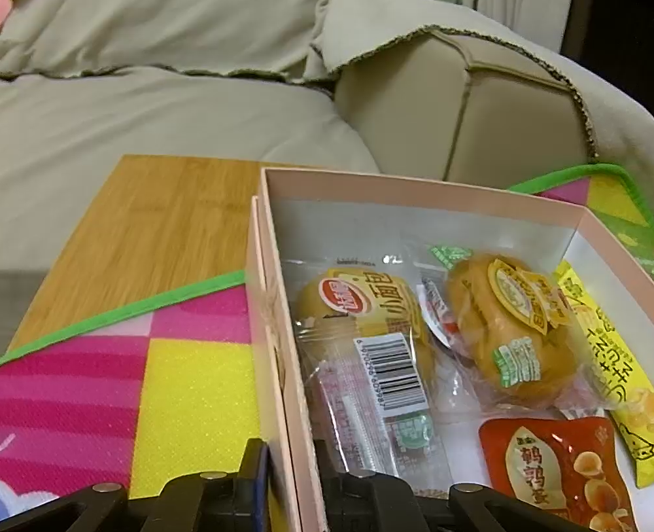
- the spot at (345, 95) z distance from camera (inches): 29
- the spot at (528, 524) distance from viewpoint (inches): 3
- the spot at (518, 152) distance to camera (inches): 16
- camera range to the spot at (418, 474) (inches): 6
